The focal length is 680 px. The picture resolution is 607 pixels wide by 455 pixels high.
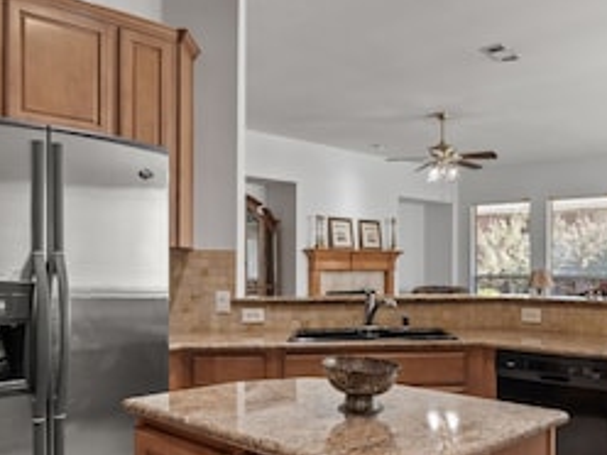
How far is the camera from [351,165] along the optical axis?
9516 millimetres

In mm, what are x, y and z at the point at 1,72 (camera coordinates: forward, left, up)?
(2920, 1151, 597)

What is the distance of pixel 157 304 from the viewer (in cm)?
281

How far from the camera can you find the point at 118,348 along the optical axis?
2.69m

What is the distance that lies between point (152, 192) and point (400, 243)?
8326mm

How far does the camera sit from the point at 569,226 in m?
9.76

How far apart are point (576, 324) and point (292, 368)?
4.92 ft

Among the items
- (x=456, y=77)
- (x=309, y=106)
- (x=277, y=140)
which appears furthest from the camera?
(x=277, y=140)

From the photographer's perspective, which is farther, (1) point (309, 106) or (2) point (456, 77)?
(1) point (309, 106)

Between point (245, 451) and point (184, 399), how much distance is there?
0.40 m

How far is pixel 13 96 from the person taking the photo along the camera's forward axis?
2.93m

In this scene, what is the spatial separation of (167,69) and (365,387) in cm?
230

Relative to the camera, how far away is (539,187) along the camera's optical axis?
32.8 feet

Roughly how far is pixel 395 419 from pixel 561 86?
522 cm

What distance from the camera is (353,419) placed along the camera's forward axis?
1.57m

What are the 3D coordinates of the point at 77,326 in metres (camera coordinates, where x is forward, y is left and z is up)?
(2.59, 0.80, -0.37)

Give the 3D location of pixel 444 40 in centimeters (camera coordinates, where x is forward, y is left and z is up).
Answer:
(494, -106, 136)

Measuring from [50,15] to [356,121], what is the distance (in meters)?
4.89

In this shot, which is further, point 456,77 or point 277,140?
point 277,140

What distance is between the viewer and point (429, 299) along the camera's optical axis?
12.5 feet

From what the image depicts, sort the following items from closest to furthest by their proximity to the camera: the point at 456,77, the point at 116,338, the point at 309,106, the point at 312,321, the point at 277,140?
the point at 116,338 → the point at 312,321 → the point at 456,77 → the point at 309,106 → the point at 277,140

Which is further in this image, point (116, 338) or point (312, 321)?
point (312, 321)

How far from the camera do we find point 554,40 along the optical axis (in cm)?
479
